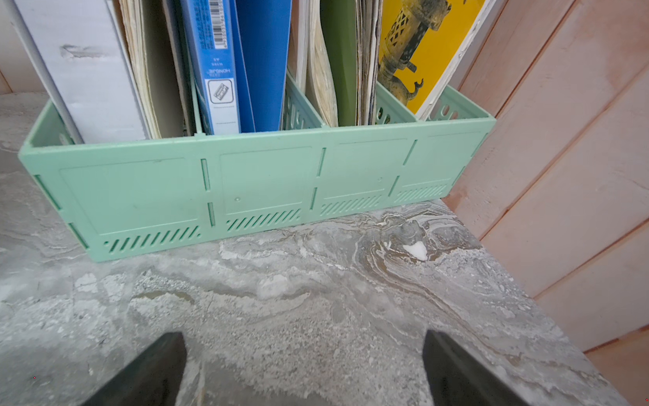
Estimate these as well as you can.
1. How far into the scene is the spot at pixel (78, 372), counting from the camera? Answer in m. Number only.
0.139
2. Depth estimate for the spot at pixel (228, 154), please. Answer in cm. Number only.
15.4
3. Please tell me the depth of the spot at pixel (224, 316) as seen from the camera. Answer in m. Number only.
0.175
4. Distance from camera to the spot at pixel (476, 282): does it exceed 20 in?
No
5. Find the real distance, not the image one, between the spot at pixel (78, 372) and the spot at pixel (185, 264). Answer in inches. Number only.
3.0
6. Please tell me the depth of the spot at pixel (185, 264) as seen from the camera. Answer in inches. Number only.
7.5
